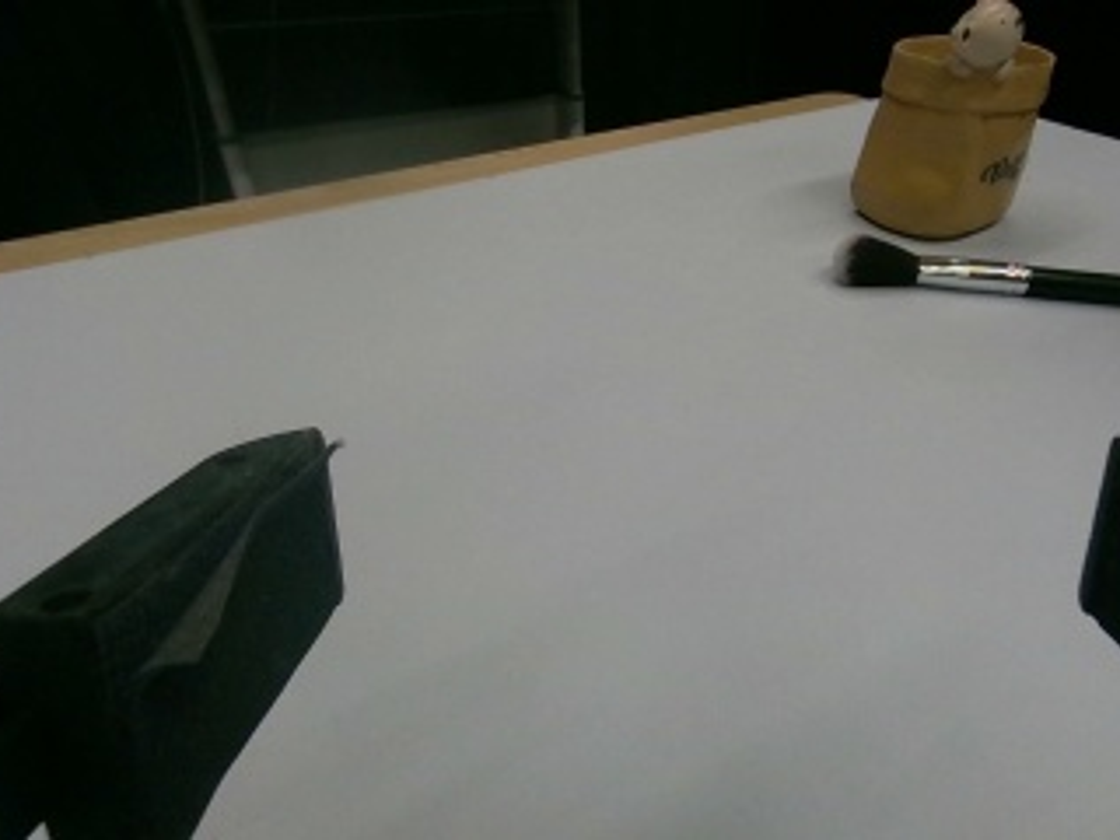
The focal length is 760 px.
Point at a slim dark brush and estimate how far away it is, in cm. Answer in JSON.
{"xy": [873, 264], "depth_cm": 31.5}
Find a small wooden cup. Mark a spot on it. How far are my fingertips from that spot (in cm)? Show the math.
Where the fingertips would meet: pixel (704, 464), depth ≈ 11.2 cm
Small wooden cup: pixel (939, 166), depth ≈ 34.1 cm
Forward = object depth − fingertip depth = 34.1 − 11.2 = 22.9 cm
Right of the fingertips ≈ 12.8 cm
Down from the fingertips ≈ -12.1 cm
Distance = √(forward² + right² + down²) = √(22.9² + 12.8² + (-12.1)²) = 28.9 cm
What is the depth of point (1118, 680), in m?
0.170
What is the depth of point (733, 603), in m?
0.187
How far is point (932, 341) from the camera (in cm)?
29.0
